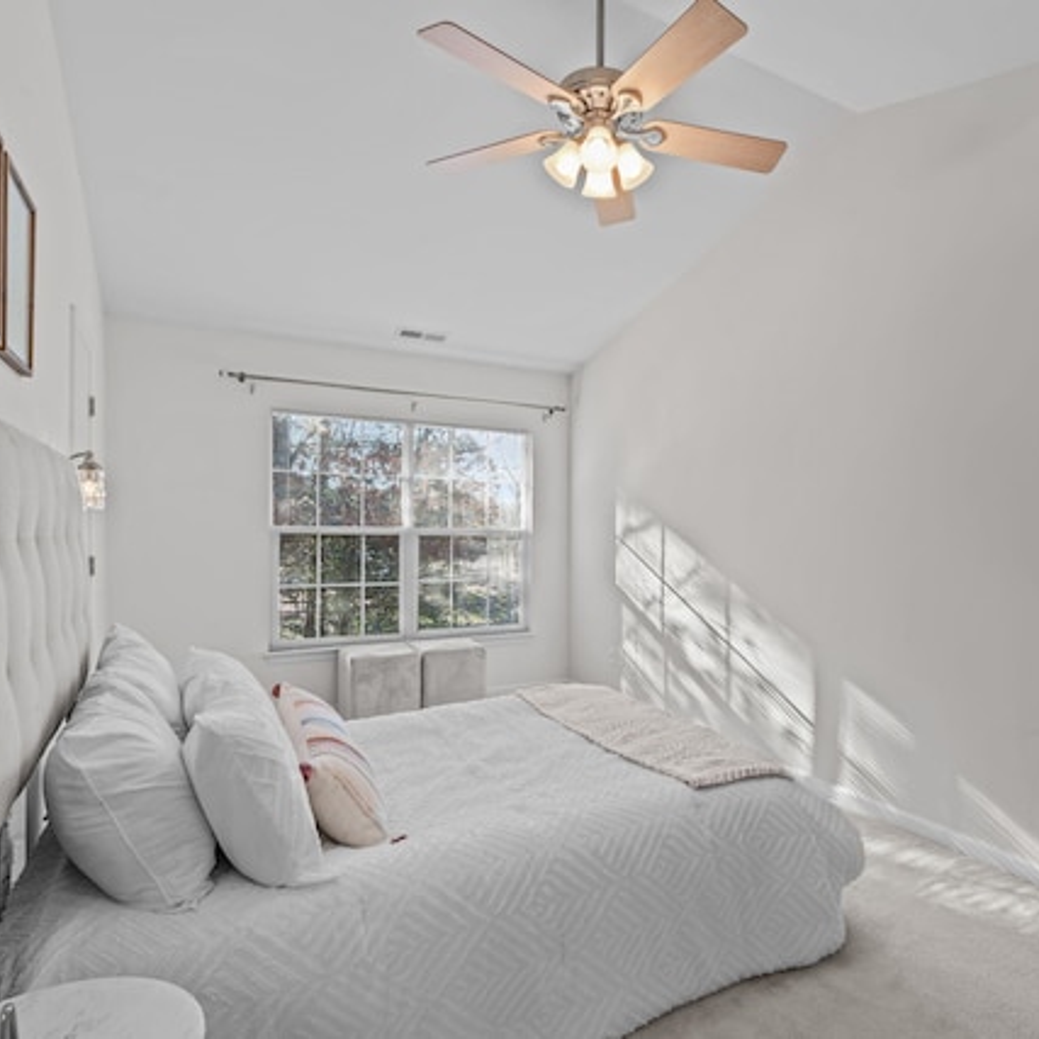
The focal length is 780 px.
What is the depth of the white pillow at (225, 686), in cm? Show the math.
Endpoints: (180, 691), (268, 691)
Physical size: about 24.9 cm
Size in pixels = 268 - 180 = 88 px
Depth = focal length * physical size / size in pixels = 780 * 24.9 / 88 = 220.7 cm
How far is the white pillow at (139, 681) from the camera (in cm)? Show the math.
Endpoints: (82, 690), (185, 729)
Physical size: about 31.4 cm
Size in pixels = sqrt((185 - 82)^2 + (729 - 690)^2) = 110 px
Depth = focal length * physical size / size in pixels = 780 * 31.4 / 110 = 222.7 cm
